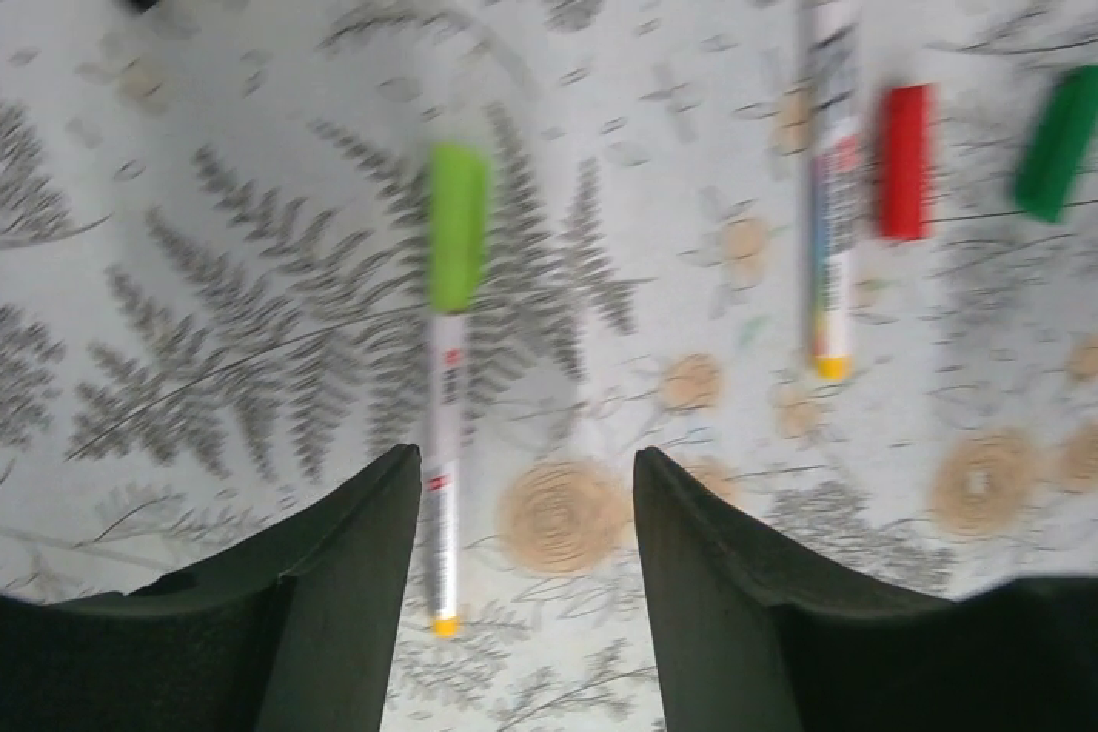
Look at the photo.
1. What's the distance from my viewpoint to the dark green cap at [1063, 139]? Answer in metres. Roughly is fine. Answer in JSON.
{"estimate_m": 0.18}
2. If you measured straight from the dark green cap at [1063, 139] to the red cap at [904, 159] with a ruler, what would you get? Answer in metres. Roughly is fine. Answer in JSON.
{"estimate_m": 0.05}
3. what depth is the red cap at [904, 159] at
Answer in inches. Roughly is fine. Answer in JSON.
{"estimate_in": 7}
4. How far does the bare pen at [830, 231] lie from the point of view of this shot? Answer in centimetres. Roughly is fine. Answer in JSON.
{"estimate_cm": 19}
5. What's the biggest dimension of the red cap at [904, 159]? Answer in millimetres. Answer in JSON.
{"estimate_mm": 40}
